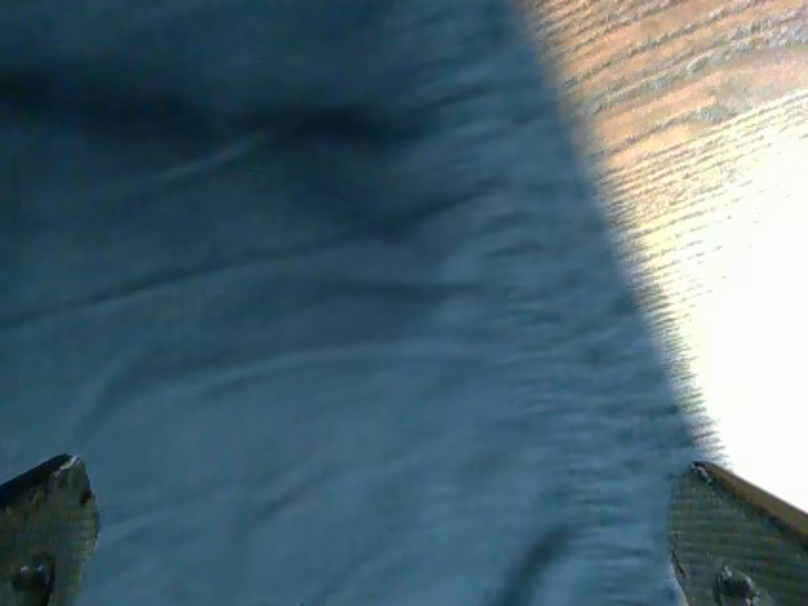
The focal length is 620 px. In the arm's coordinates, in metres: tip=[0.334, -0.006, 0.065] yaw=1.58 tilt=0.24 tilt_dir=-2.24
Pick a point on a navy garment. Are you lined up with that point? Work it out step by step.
Navy garment: pixel (193, 246)
Spot straight below the gripper: (437, 313)
Offset right in the picture ~ -0.072 m
Offset up in the picture ~ 0.015 m
Picture right, in the arm's axes = (cos(yaw), sin(yaw)) = (cos(1.58), sin(1.58)) = (-0.009, 1.000)
Picture up, in the arm's axes = (-sin(yaw), cos(yaw)) = (-1.000, -0.009)
Move = offset right * picture right + offset up * picture up = -0.072 * (-0.009, 1.000) + 0.015 * (-1.000, -0.009) = (-0.014, -0.072) m
Goal = tip + move = (0.334, -0.006) + (-0.014, -0.072) = (0.320, -0.078) m
Length of the move = sqrt((-0.014)**2 + (-0.072)**2) = 0.073 m
Lined up (within 0.02 m)? 0.073 >= 0.02, so no
